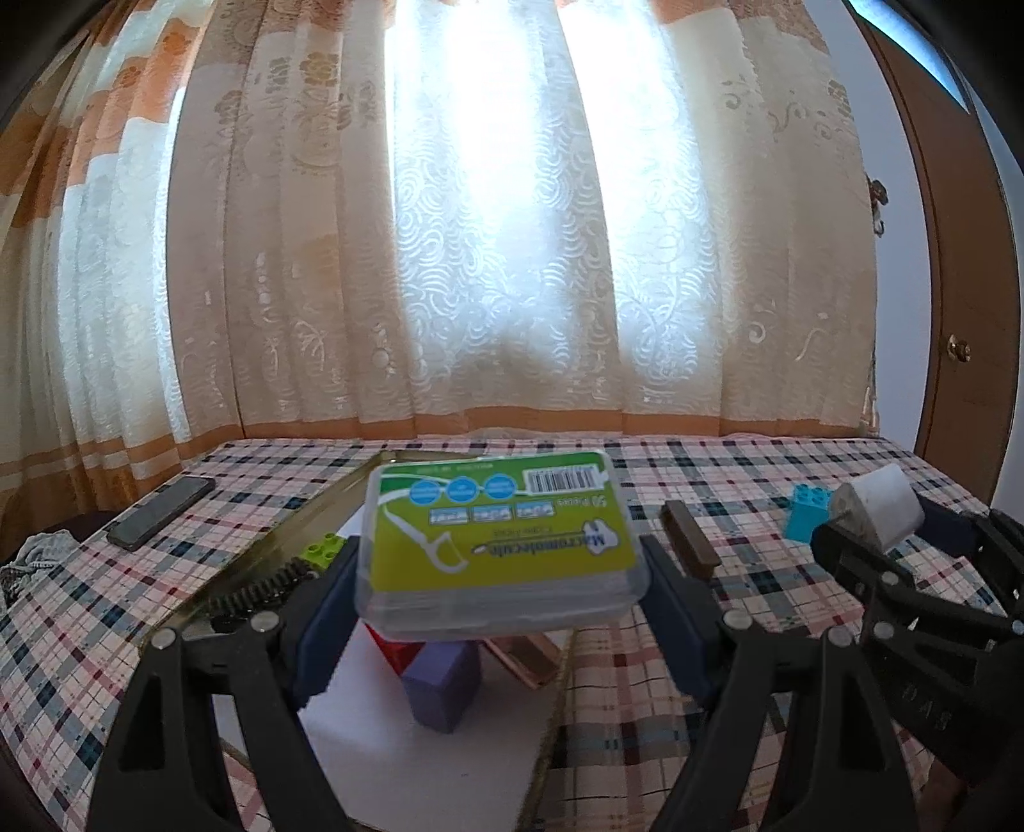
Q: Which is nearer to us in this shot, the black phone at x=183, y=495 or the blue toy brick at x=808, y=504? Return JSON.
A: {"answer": "blue toy brick"}
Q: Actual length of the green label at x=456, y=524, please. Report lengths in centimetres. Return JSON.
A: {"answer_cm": 6.9}
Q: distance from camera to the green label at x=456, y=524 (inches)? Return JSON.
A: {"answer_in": 4.1}
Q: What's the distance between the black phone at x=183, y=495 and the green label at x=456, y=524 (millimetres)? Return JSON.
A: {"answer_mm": 442}
